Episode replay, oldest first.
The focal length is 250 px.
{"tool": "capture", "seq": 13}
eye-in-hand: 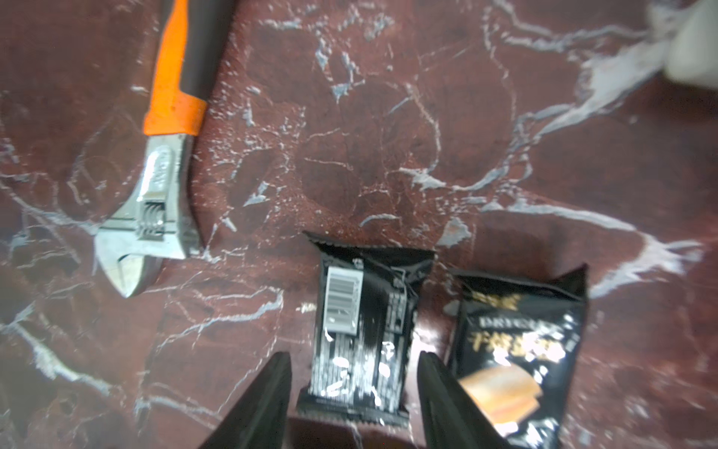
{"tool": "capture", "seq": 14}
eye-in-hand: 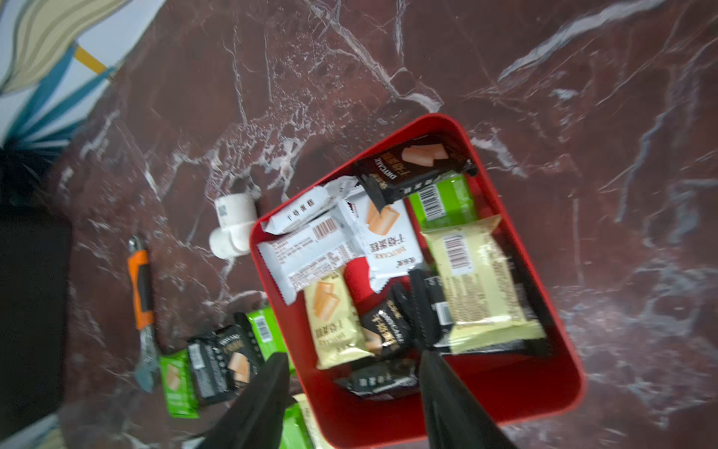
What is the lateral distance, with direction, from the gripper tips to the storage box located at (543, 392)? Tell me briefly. It's 12.1 cm to the right.
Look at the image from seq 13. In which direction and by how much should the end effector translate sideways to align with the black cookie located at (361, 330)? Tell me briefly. Just about 0.3 cm to the right.
